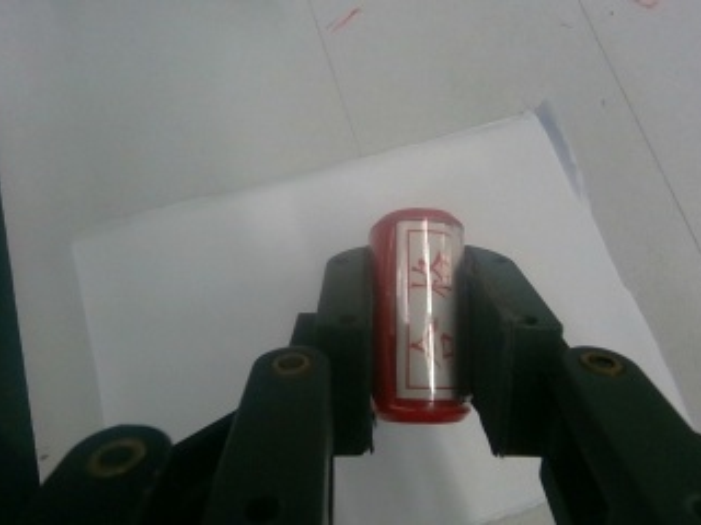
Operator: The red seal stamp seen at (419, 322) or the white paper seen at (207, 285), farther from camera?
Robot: white paper
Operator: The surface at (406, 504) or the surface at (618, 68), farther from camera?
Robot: surface at (618, 68)
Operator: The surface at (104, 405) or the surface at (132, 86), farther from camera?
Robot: surface at (132, 86)
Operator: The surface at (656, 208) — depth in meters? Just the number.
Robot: 0.144
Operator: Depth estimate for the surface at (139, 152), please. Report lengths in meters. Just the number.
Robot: 0.150
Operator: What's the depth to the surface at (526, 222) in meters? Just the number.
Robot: 0.141
